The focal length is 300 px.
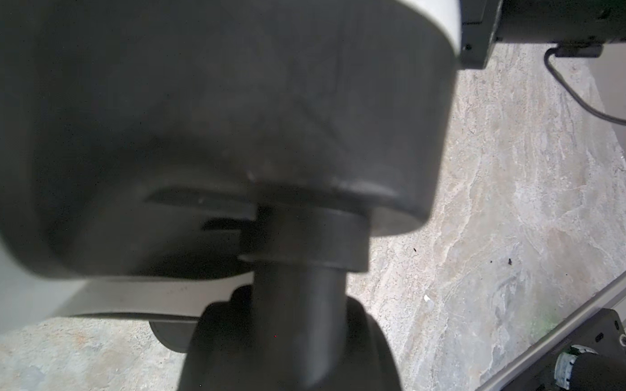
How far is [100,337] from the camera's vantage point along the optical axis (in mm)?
205

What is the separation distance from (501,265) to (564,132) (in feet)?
0.694

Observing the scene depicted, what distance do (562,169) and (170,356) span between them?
508 millimetres

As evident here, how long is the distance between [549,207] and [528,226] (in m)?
0.047

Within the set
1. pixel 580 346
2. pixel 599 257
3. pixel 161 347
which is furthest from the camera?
pixel 599 257

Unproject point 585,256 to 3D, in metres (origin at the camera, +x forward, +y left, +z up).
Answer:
(0.437, -0.349, -0.073)

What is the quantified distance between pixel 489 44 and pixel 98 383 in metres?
0.306

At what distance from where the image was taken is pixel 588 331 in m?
0.403

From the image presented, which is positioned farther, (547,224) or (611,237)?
(611,237)

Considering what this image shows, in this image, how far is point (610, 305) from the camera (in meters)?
0.443

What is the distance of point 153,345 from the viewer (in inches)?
8.61

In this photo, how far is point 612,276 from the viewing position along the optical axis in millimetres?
454

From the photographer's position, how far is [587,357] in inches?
14.54

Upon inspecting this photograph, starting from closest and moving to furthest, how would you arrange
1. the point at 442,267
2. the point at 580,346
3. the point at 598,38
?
the point at 598,38 < the point at 442,267 < the point at 580,346

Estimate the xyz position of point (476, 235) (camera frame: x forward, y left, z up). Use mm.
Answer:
(365, -181, -42)

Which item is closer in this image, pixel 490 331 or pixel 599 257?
pixel 490 331

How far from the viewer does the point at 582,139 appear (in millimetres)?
464

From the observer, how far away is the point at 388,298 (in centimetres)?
30.8

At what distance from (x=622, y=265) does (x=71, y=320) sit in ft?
2.123

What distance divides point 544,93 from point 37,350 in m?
0.603

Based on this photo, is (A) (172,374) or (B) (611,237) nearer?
(A) (172,374)

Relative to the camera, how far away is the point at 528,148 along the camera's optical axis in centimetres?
41.8

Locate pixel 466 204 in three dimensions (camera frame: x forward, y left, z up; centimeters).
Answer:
(36.4, -17.0, -0.9)
